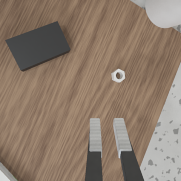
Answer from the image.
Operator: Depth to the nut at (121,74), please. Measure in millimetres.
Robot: 185 millimetres
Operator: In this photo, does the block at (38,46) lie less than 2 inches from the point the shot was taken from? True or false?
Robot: false
